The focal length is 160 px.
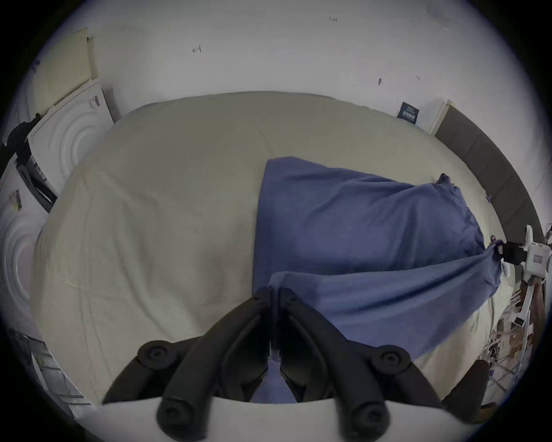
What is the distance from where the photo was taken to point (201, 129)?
0.344 metres

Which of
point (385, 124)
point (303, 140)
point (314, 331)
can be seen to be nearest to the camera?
point (314, 331)

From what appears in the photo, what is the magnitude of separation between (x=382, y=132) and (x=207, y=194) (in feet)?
1.993

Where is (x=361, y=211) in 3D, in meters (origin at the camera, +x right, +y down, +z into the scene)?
(0.122, -0.015, 0.213)

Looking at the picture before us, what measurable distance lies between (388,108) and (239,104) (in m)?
0.903

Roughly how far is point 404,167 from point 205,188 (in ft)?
1.512

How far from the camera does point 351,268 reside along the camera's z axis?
175 millimetres

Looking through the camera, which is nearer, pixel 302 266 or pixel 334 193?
pixel 302 266

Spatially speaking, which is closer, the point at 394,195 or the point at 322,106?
the point at 394,195

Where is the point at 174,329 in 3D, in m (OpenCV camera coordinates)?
(-0.107, 0.113, 0.124)

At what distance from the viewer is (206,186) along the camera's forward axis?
0.231 meters

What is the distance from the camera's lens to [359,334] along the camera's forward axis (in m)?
0.135

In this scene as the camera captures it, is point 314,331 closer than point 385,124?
Yes

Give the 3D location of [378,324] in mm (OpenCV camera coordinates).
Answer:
(116, 117, 138)

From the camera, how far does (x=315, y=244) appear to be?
18.5 cm

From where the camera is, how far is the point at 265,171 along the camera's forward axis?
24.7 cm

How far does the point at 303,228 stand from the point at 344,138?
311 millimetres

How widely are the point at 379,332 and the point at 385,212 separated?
170 mm

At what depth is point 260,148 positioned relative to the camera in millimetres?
296

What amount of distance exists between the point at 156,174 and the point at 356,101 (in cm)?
100.9

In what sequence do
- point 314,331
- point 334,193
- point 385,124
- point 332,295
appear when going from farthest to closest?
point 385,124 > point 334,193 > point 332,295 > point 314,331

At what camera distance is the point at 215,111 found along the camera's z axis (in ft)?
1.415

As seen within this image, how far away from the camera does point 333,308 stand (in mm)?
145
